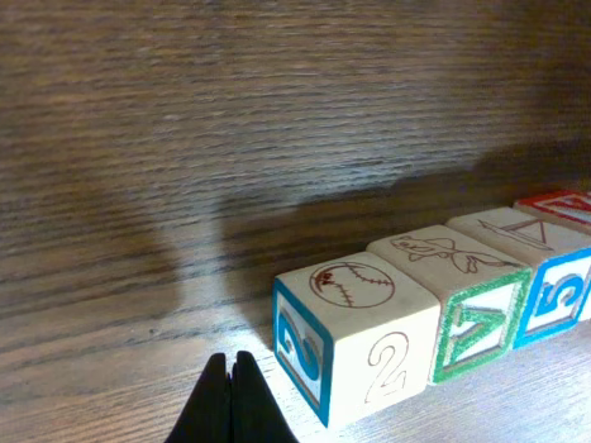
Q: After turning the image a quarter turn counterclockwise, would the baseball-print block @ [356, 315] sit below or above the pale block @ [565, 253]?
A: below
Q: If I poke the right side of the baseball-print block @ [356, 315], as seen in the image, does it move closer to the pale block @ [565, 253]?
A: no
